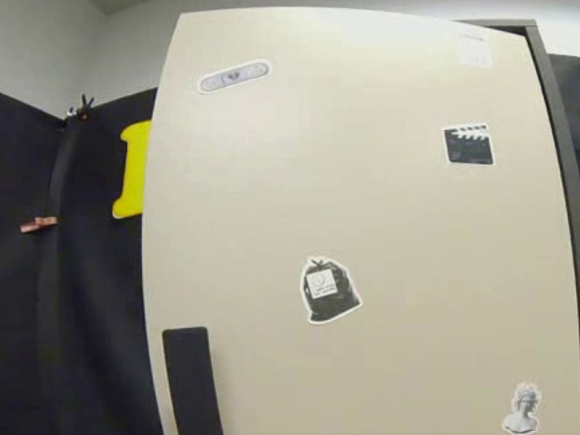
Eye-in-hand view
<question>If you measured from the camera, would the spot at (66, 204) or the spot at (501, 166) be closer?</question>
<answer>spot at (501, 166)</answer>
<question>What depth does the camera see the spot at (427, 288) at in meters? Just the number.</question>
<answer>0.31</answer>
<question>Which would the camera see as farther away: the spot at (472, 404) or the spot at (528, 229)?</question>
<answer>spot at (528, 229)</answer>
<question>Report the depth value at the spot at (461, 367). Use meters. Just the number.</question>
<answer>0.29</answer>
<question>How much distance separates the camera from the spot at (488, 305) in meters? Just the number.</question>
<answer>0.31</answer>
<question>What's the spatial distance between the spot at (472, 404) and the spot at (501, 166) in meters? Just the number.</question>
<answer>0.23</answer>
